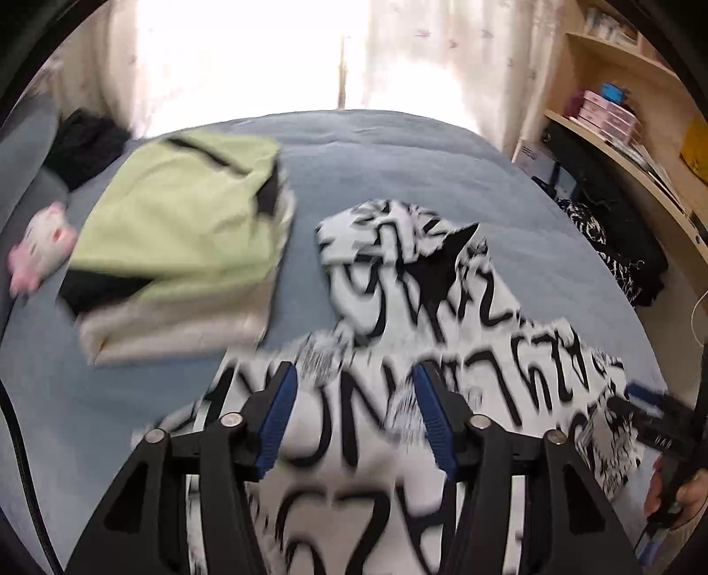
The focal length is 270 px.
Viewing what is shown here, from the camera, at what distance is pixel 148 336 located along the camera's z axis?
24.3 cm

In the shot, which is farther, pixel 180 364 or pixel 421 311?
pixel 421 311

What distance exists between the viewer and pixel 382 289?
0.346 metres

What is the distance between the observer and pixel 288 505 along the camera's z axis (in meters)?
0.188

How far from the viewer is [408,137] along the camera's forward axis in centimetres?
73.8

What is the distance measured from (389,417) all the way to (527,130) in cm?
130.8

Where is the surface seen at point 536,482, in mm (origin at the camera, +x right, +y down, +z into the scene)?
(53, 55, 50)

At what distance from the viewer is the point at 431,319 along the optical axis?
0.330m

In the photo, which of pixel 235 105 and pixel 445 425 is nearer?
pixel 445 425

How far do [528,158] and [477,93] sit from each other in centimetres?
38.1

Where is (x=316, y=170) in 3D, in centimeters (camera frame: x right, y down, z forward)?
(-8.4, -26.4, 54.5)

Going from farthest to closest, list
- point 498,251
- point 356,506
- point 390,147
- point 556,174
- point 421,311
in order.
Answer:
point 556,174
point 390,147
point 498,251
point 421,311
point 356,506

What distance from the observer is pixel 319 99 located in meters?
0.833

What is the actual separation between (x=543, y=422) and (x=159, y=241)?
1.578 feet

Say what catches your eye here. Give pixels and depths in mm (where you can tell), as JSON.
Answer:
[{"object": "black-and-white printed garment", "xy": [443, 363], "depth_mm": 302}, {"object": "curtains", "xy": [248, 58]}, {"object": "blue bed", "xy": [398, 151], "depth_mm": 664}]

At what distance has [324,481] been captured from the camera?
20.7 centimetres

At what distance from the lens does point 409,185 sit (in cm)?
54.5

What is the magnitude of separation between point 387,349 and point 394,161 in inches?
19.75
